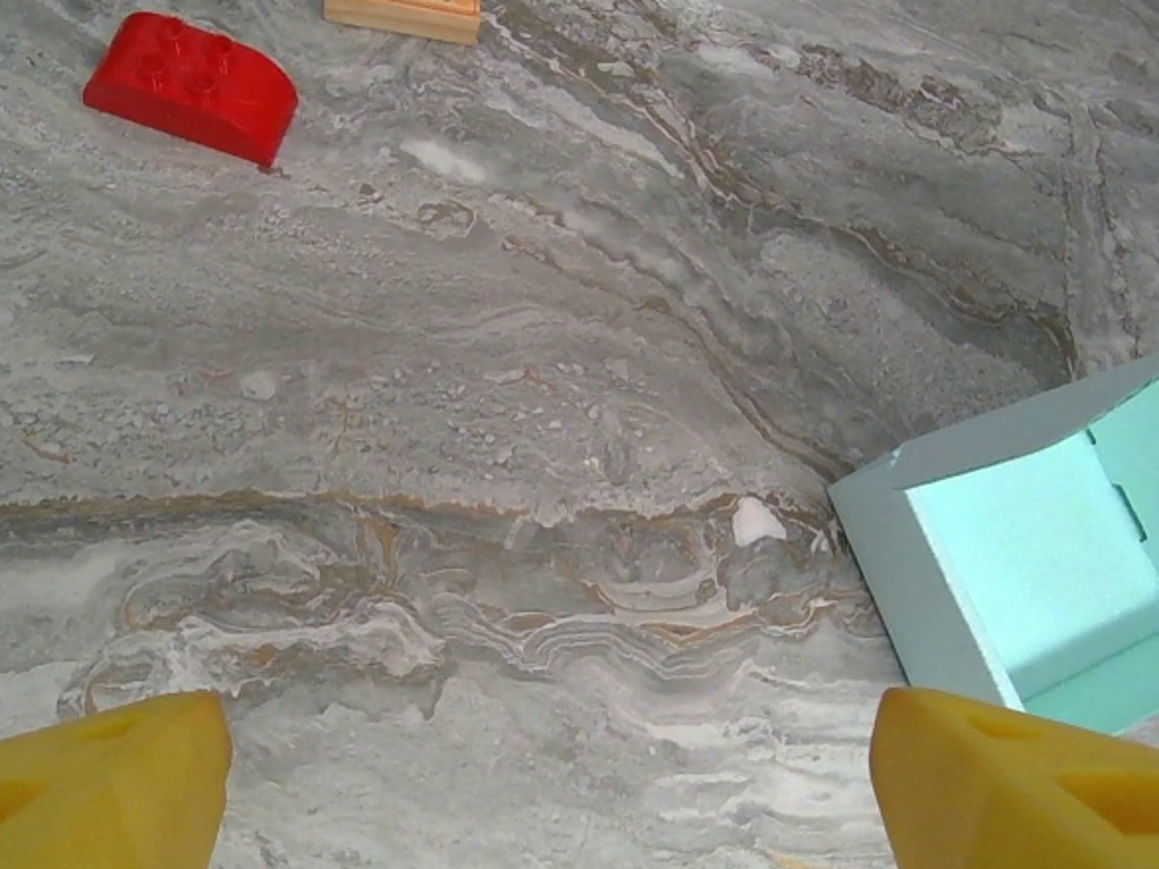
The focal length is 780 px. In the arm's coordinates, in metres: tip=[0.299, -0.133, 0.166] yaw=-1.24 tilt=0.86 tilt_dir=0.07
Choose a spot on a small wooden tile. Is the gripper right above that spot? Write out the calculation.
Small wooden tile: at (433, 4)
Going straight down, the gripper lands at: (402, 744)
Error right in the image ~ -0.009 m (measured parallel to the ground, though from here the point appears right of the landing spot)
Error up in the image ~ 0.269 m
Image right, in the arm's axes = (cos(yaw), sin(yaw)) = (cos(-1.24), sin(-1.24)) = (0.325, -0.946)
Image up, in the arm's axes = (-sin(yaw), cos(yaw)) = (0.946, 0.325)
Move = error right * image right + error up * image up = -0.009 * (0.325, -0.946) + 0.269 * (0.946, 0.325) = (0.252, 0.096) m
Goal = tip + move = (0.299, -0.133) + (0.252, 0.096) = (0.551, -0.037) m
Length of the move = sqrt(0.252**2 + 0.096**2) = 0.270 m
Lined up (within 0.02 m)? 0.270 >= 0.02, so no
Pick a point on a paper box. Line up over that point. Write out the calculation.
Paper box: at (1004, 534)
Going straight down, the gripper lands at: (402, 744)
Error right in the image ~ 0.238 m
Error up in the image ~ 0.080 m
Image right, in the arm's axes = (cos(yaw), sin(yaw)) = (cos(-1.24), sin(-1.24)) = (0.325, -0.946)
Image up, in the arm's axes = (-sin(yaw), cos(yaw)) = (0.946, 0.325)
Move = error right * image right + error up * image up = 0.238 * (0.325, -0.946) + 0.080 * (0.946, 0.325) = (0.153, -0.199) m
Goal = tip + move = (0.299, -0.133) + (0.153, -0.199) = (0.452, -0.332) m
Length of the move = sqrt(0.153**2 + (-0.199)**2) = 0.251 m
Lined up before the move (within 0.02 m)? 0.251 >= 0.02, so no
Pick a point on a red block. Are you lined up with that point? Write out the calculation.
Red block: at (174, 78)
Going straight down, the gripper lands at: (402, 744)
Error right in the image ~ -0.092 m
Error up in the image ~ 0.205 m
Image right, in the arm's axes = (cos(yaw), sin(yaw)) = (cos(-1.24), sin(-1.24)) = (0.325, -0.946)
Image up, in the arm's axes = (-sin(yaw), cos(yaw)) = (0.946, 0.325)
Move = error right * image right + error up * image up = -0.092 * (0.325, -0.946) + 0.205 * (0.946, 0.325) = (0.164, 0.154) m
Goal = tip + move = (0.299, -0.133) + (0.164, 0.154) = (0.463, 0.021) m
Length of the move = sqrt(0.164**2 + 0.154**2) = 0.225 m
Lined up (within 0.02 m)? 0.225 >= 0.02, so no
